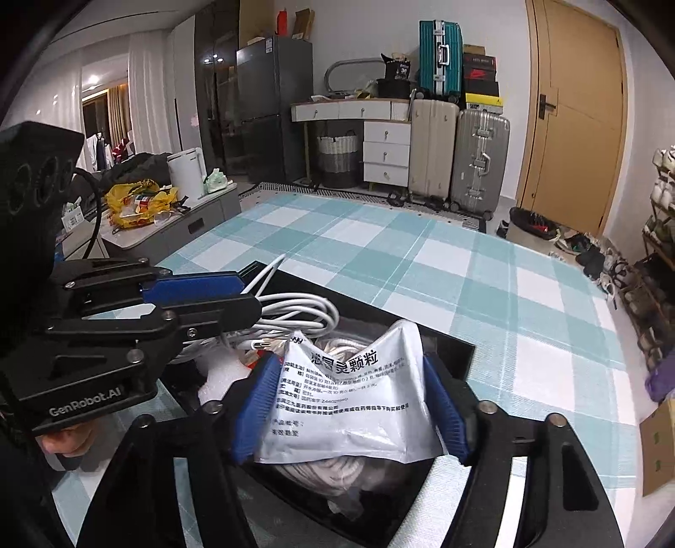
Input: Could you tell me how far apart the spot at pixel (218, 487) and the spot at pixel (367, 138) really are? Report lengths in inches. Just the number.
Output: 77.2
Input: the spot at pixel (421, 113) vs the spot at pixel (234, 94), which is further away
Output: spot at pixel (234, 94)
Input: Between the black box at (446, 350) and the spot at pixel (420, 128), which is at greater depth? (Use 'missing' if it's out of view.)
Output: spot at pixel (420, 128)
